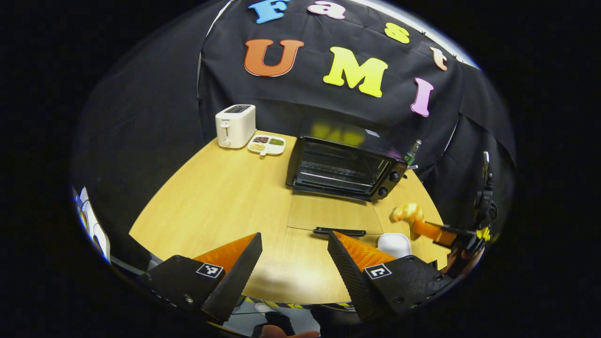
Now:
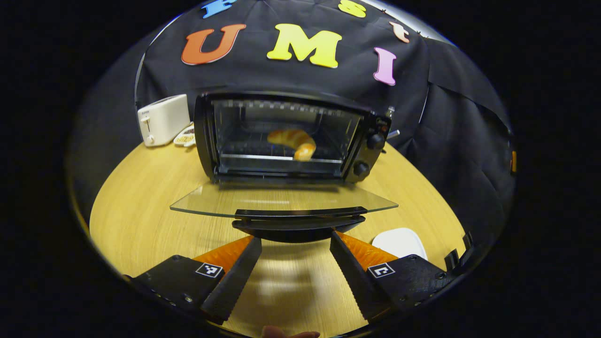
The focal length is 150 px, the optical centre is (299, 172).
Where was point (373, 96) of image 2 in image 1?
[408, 125]
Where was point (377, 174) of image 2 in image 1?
[394, 195]
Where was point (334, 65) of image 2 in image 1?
[379, 94]
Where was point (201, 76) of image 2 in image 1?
[264, 88]
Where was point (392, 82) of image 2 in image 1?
[426, 114]
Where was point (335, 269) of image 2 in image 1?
hidden
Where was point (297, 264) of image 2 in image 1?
hidden
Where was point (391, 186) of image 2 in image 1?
[402, 205]
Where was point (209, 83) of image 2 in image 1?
[272, 96]
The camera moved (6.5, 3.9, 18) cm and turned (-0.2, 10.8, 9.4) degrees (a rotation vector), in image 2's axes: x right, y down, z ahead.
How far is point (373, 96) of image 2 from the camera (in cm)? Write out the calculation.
In image 1: (408, 125)
Lens distortion: too large to triangulate
Estimated depth ≈ 64.6 cm
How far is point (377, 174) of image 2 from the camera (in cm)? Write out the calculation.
In image 1: (394, 195)
Lens distortion: too large to triangulate
Estimated depth ≈ 40.1 cm
